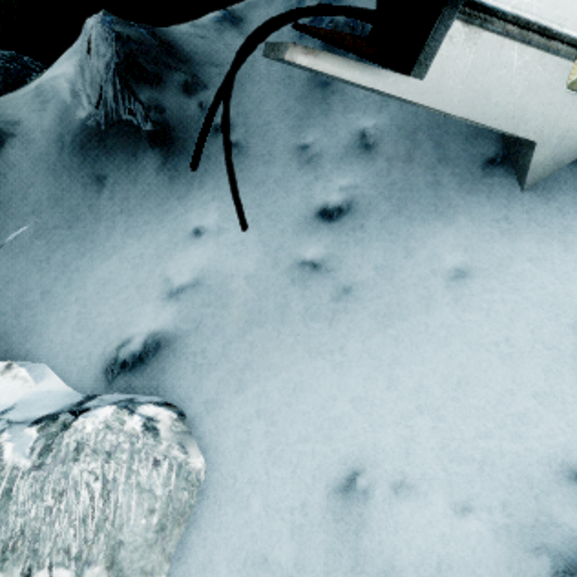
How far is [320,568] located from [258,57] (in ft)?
7.77

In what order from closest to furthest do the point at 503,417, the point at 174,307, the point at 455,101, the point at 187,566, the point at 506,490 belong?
the point at 506,490 → the point at 503,417 → the point at 187,566 → the point at 455,101 → the point at 174,307

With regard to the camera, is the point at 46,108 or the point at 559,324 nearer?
the point at 559,324

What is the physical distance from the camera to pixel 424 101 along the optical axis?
162cm

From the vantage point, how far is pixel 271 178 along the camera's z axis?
7.66 ft

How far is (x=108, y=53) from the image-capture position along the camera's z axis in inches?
114

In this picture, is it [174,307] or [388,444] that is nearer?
[388,444]

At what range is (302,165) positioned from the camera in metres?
2.28

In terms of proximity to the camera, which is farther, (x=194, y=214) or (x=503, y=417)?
(x=194, y=214)

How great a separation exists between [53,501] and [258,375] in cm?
61

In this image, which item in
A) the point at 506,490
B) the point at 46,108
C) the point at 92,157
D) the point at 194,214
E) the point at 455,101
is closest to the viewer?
the point at 506,490

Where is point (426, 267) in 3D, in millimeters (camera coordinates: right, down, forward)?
(432, -68, 1773)

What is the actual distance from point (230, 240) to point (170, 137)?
0.78 m

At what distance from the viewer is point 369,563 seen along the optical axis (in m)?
1.22

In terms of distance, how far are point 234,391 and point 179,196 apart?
3.54 feet

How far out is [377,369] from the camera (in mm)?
1608

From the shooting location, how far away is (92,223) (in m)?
2.64

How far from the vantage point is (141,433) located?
5.36ft

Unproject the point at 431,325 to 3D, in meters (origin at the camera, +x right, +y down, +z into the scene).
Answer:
(0.41, 0.10, 1.63)

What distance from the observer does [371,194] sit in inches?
80.1

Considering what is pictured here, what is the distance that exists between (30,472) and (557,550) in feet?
4.03

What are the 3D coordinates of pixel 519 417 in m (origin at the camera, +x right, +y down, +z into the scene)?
(0.54, 0.30, 1.33)

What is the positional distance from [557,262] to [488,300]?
24 cm
